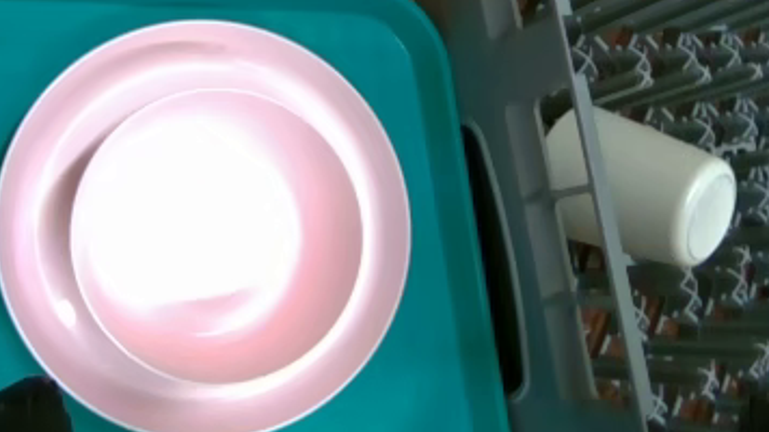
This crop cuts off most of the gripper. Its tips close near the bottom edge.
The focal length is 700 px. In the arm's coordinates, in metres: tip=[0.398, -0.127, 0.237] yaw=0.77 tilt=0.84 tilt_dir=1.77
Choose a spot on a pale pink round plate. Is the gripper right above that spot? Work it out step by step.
Pale pink round plate: pixel (204, 273)
Going straight down, the gripper lands at: (115, 354)
Offset right in the image ≈ 0.036 m
Offset up in the image ≈ 0.035 m
Image right, in the arm's axes = (cos(yaw), sin(yaw)) = (cos(0.77), sin(0.77)) = (0.718, 0.696)
Image up, in the arm's axes = (-sin(yaw), cos(yaw)) = (-0.696, 0.718)
Move = offset right × image right + offset up × image up = 0.036 × (0.718, 0.696) + 0.035 × (-0.696, 0.718) = (0.001, 0.050) m
Target = tip + move = (0.398, -0.127) + (0.001, 0.050) = (0.399, -0.077) m
Length of the move = √(0.001² + 0.050²) = 0.050 m
Lined up (within 0.02 m)? 0.050 ≥ 0.02, so no
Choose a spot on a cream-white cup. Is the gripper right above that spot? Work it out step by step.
Cream-white cup: pixel (670, 180)
Going straight down, the gripper lands at: (115, 354)
Offset right in the image ≈ 0.225 m
Offset up in the image ≈ 0.081 m
Image right, in the arm's axes = (cos(yaw), sin(yaw)) = (cos(0.77), sin(0.77)) = (0.718, 0.696)
Image up, in the arm's axes = (-sin(yaw), cos(yaw)) = (-0.696, 0.718)
Move = offset right × image right + offset up × image up = 0.225 × (0.718, 0.696) + 0.081 × (-0.696, 0.718) = (0.105, 0.215) m
Target = tip + move = (0.398, -0.127) + (0.105, 0.215) = (0.503, 0.088) m
Length of the move = √(0.105² + 0.215²) = 0.239 m
Lined up (within 0.02 m)? 0.239 ≥ 0.02, so no
